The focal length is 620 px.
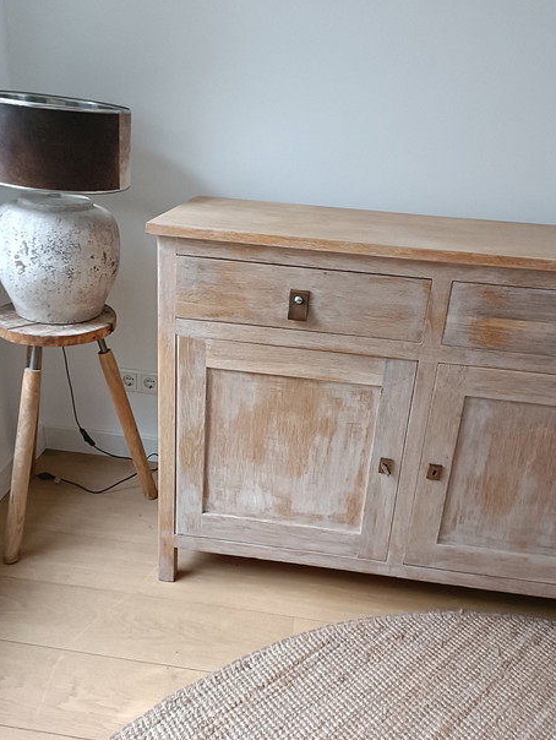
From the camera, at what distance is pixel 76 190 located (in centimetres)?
125

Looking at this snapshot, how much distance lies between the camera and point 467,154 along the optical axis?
1548 millimetres

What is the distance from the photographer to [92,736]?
1180 mm

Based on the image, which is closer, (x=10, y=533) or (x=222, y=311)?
(x=222, y=311)

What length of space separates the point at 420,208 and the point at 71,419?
125 cm

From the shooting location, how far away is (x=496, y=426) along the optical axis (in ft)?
4.29

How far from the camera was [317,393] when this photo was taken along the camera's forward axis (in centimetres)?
133

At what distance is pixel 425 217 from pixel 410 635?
978 mm

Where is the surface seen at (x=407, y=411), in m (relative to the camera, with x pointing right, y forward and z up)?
(0.27, 1.32, -0.09)

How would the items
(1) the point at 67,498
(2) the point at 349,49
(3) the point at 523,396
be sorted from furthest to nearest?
(1) the point at 67,498 → (2) the point at 349,49 → (3) the point at 523,396

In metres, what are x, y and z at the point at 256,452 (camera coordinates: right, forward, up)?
(-0.05, 1.40, -0.18)

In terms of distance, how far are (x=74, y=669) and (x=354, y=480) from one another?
2.31 feet

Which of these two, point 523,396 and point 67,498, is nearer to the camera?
point 523,396

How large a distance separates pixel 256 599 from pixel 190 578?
177mm

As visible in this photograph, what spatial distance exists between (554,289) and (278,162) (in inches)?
30.9

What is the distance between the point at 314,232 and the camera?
125cm

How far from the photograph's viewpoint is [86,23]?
1548mm

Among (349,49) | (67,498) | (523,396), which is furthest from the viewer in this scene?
(67,498)

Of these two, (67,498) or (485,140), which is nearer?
(485,140)

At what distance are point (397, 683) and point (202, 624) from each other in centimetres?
44

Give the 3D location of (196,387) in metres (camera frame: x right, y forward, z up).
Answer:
(-0.18, 1.35, -0.04)

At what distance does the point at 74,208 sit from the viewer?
4.57ft

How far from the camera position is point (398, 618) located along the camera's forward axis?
147cm
